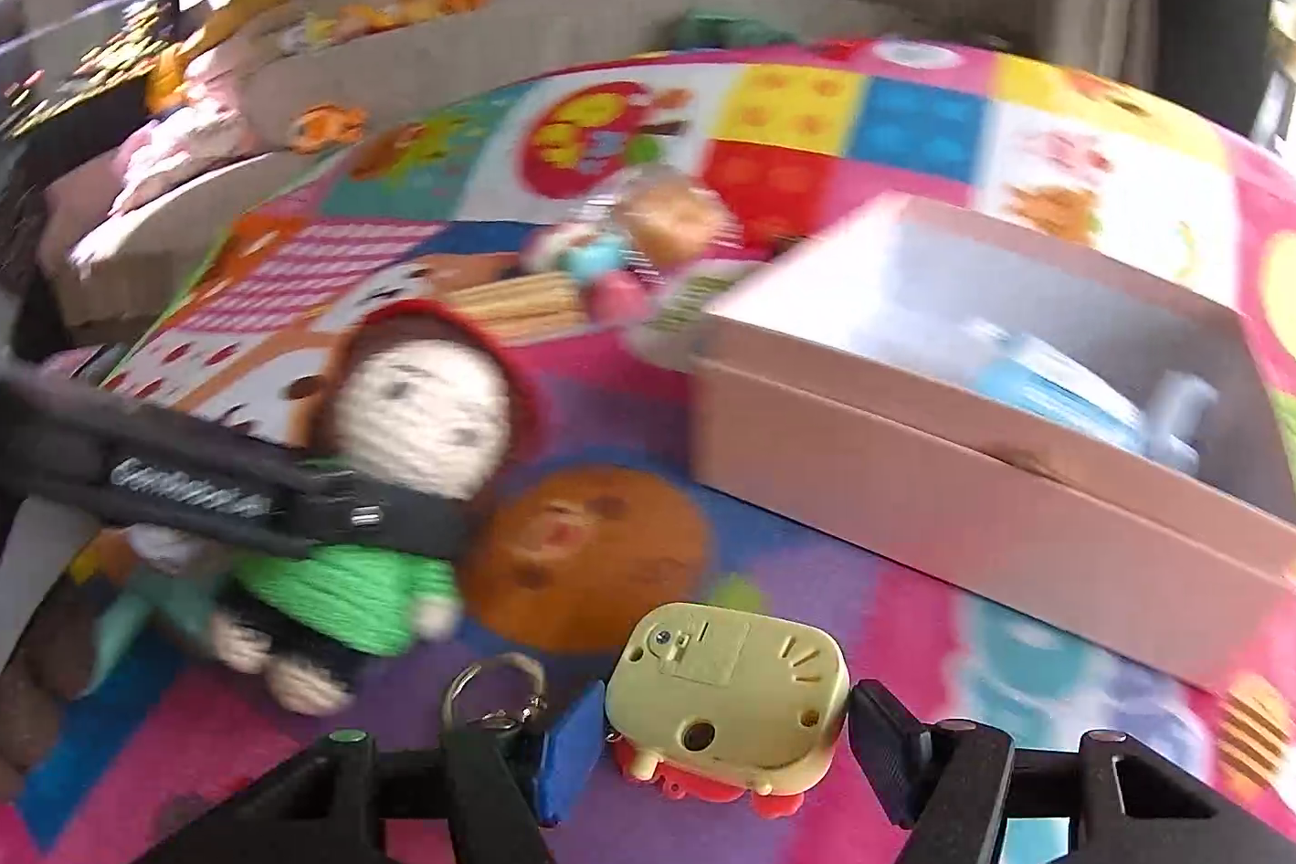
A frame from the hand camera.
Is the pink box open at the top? Yes, it's open.
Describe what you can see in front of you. A colourful patterned mat holds a knitted doll in a green top, an open pink box with items inside, and a small pale yellow gadget with a key ring near the gripper, with a beige sofa behind.
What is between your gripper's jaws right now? A small pale yellow plastic gadget.
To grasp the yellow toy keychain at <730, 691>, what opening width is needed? 0.048 meters wide.
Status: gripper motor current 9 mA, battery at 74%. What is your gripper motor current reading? The gripper motor current is 9 mA.
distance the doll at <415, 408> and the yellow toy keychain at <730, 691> Straight line: 0.118 meters.
